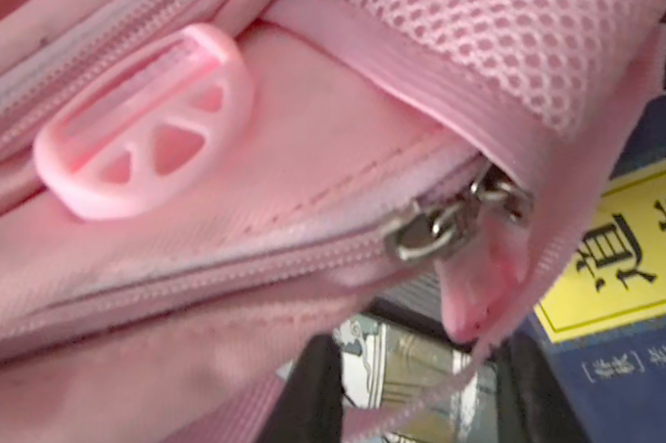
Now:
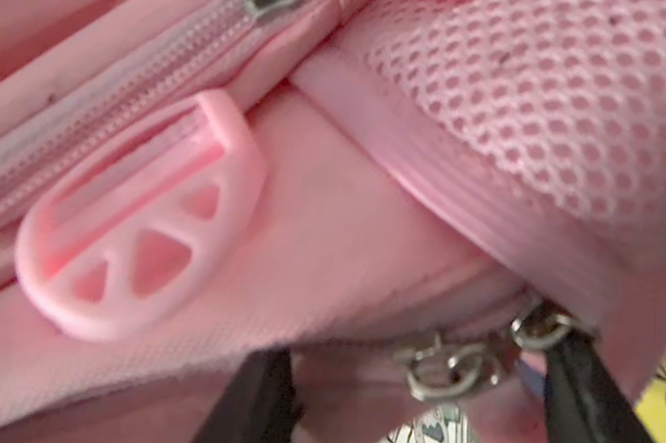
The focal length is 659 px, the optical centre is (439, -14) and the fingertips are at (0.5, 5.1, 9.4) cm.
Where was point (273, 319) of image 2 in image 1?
[274, 189]
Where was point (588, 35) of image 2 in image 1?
out of view
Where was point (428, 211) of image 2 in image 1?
[397, 99]
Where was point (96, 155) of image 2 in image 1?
[91, 87]
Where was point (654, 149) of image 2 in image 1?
[579, 35]
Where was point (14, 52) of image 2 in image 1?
out of view
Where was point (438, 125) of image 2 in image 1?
[402, 34]
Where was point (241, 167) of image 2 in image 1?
[237, 75]
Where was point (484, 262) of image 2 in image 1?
[446, 135]
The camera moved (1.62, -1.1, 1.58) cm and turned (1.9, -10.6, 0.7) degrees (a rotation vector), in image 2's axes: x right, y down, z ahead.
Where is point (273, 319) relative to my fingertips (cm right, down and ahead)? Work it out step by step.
Match in image 1: (274, 189)
Lens distortion: small
Without the rotation = (274, 189) rotated by (-1.9, 10.6, -0.7) degrees = (401, 208)
Parallax in x = 401 - 273 = 128 px
Pixels from centre = 401 - 439 = -38 px
Depth = (focal length · move right - pixels from centre · move ahead) / parallax = (659 · 1.62 - (-38) · 1.58) / 128 = (1067.58 - (-60.04)) / 128 = 1127.62 / 128 = 8.8 cm
Right of the camera ≈ -2.2 cm
Down from the camera ≈ 4.2 cm
Offset = (right, down, depth) - fingertips = (-2.2, 4.2, 8.8) - (0.5, 5.1, 9.4) = (-2.7, -0.9, -0.6) cm
Would closing now pinch that exact spot? maybe
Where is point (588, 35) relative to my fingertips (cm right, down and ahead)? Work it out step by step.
Match in image 1: out of view, so can't triangulate
Estimated depth ≈ 9.8 cm
Right of the camera = (x - centre x) · depth / focal length = (588 - 439) · 9.8 / 659 = 2.2 cm
Down from the camera = (y - centre y) · depth / focal length = (35 - (-14)) · 9.8 / 659 = 0.7 cm
Offset = (right, down, depth) - fingertips = (2.2, 0.7, 9.8) - (0.5, 5.1, 9.4) = (1.7, -4.4, 0.4) cm
Would closing now pinch that exact spot? no
